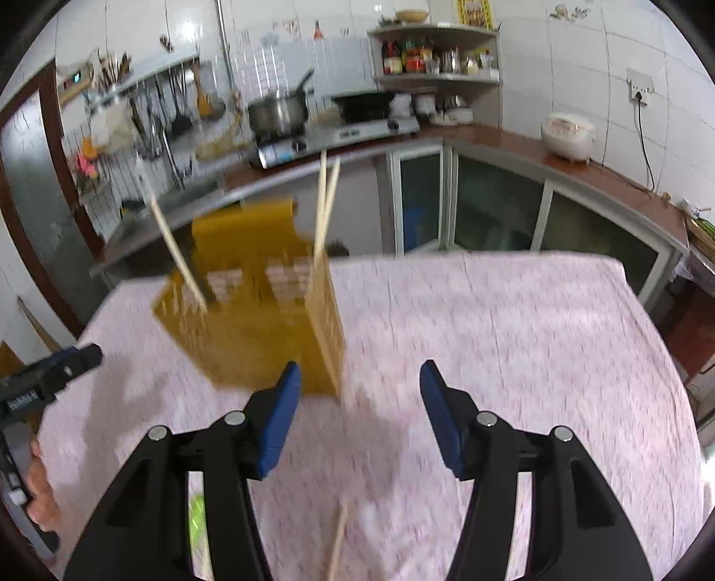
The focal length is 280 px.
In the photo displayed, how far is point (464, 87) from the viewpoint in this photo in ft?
4.200

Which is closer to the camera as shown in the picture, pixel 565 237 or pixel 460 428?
pixel 460 428

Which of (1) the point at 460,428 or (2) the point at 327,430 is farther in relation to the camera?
(2) the point at 327,430

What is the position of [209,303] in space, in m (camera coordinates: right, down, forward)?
(-0.155, 0.011, 0.257)

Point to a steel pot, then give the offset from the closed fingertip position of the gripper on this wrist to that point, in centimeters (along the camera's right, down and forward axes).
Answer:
[278,114], offset (-30.3, -71.3, 72.3)

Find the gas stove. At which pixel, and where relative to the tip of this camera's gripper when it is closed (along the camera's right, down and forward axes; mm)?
[335,136], offset (-86, -625, 787)

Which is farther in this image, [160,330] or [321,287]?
[160,330]

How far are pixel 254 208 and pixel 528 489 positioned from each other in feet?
1.126

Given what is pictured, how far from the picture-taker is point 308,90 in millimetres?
869

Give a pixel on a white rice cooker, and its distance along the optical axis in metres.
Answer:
[569, 135], 0.703 metres

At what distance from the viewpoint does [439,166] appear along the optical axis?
1155 mm

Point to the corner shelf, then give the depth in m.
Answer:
(440, 76), 1.069 m

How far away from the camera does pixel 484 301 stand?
319 millimetres

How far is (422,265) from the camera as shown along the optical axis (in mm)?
386

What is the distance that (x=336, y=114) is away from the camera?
50.38 inches

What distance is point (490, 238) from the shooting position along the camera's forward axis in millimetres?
1192

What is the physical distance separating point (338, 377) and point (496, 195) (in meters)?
1.110

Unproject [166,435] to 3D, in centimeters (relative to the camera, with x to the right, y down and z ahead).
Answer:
(-5.8, 4.3, 6.0)

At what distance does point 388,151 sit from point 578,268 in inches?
33.82

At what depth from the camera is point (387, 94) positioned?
991 mm

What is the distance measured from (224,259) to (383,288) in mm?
202
